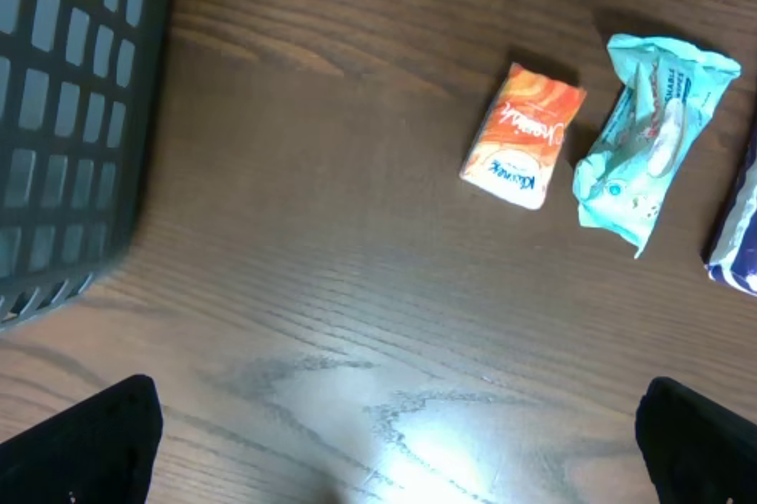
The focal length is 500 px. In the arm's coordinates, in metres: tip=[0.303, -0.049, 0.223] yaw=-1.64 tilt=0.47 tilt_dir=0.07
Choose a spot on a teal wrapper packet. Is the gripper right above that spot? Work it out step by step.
Teal wrapper packet: pixel (674, 76)
Going straight down, the gripper lands at: (420, 282)
Offset right in the image: about 0.139 m
Offset up in the image: about 0.120 m
Image right, in the arm's axes = (cos(yaw), sin(yaw)) = (cos(-1.64), sin(-1.64)) = (-0.069, -0.998)
Image up, in the arm's axes = (-sin(yaw), cos(yaw)) = (0.998, -0.069)
Move = offset right * image right + offset up * image up = 0.139 * (-0.069, -0.998) + 0.120 * (0.998, -0.069) = (0.110, -0.147) m
Target = tip + move = (0.303, -0.049) + (0.110, -0.147) = (0.413, -0.196) m
Distance to move = sqrt(0.110^2 + (-0.147)^2) = 0.184 m
Lined up (within 0.02 m)? 0.184 >= 0.02, so no
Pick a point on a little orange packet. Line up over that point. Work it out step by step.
Little orange packet: pixel (538, 103)
Going straight down, the gripper lands at: (420, 282)
Offset right in the image: about 0.067 m
Offset up in the image: about 0.107 m
Image right, in the arm's axes = (cos(yaw), sin(yaw)) = (cos(-1.64), sin(-1.64)) = (-0.069, -0.998)
Image up, in the arm's axes = (-sin(yaw), cos(yaw)) = (0.998, -0.069)
Move = offset right * image right + offset up * image up = 0.067 * (-0.069, -0.998) + 0.107 * (0.998, -0.069) = (0.102, -0.074) m
Target = tip + move = (0.303, -0.049) + (0.102, -0.074) = (0.405, -0.123) m
Distance to move = sqrt(0.102^2 + (-0.074)^2) = 0.126 m
Lined up already (within 0.02 m)? 0.126 >= 0.02, so no
